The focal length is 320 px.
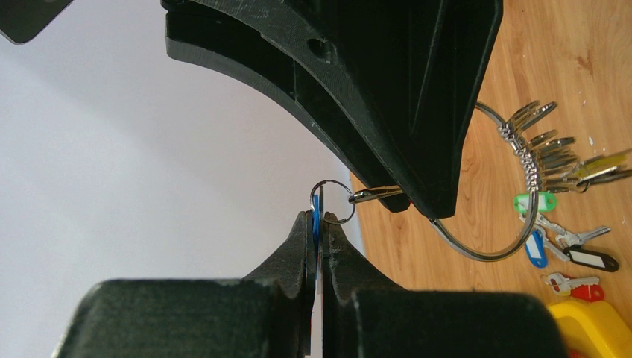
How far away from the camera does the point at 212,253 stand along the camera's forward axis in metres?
0.655

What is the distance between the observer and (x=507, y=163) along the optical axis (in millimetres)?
393

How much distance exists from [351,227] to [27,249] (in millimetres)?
620

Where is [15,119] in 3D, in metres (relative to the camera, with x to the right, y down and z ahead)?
(-0.533, -0.109, 0.555)

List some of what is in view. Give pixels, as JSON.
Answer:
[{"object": "small split ring", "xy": [333, 201]}, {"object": "keyring", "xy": [477, 252]}]

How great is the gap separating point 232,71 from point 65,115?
0.635 metres

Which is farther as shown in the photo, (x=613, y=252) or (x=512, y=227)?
(x=512, y=227)

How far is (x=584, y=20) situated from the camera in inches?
11.80

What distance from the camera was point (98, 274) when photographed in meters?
0.579

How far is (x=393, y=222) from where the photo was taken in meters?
0.632

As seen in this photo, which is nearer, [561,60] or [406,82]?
[406,82]

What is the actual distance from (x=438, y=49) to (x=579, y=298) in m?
0.368

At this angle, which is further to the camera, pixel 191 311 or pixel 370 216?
pixel 370 216

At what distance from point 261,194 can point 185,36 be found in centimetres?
60.7

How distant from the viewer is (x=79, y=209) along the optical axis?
577 mm

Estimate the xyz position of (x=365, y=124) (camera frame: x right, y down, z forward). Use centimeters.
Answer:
(1.4, -1.9, 10.6)

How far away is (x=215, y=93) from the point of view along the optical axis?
686mm

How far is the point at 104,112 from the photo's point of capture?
0.605 m
